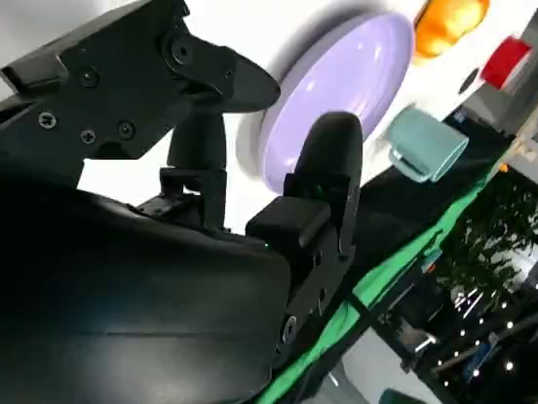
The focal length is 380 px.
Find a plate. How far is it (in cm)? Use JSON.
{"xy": [346, 85], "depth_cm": 36.7}
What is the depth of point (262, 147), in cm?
29.5
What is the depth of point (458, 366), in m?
5.262
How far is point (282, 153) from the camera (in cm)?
35.0
